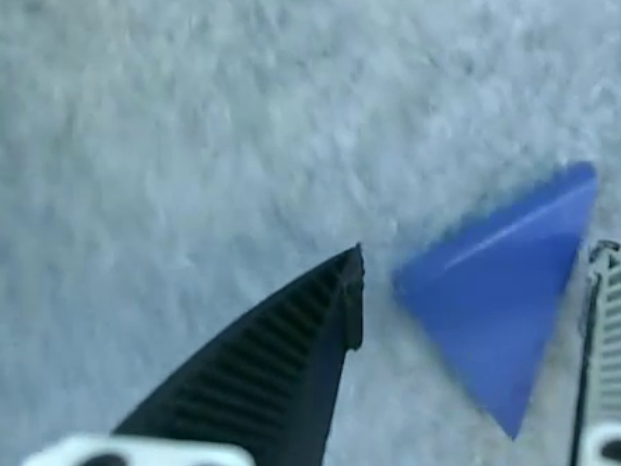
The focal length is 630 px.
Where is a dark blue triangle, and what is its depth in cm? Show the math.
Pixel: (498, 280)
Opposite edges: (418, 255), (558, 302)
Size in the image = √((558 - 418)² + (302 - 255)²) = 148 px
Real size ≈ 2.9 cm
Distance = focal length × real size / size in the image = 630 × 2.9 / 148 = 12.3 cm
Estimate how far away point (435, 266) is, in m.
0.125
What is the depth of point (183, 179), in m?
0.127
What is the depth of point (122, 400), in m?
0.150
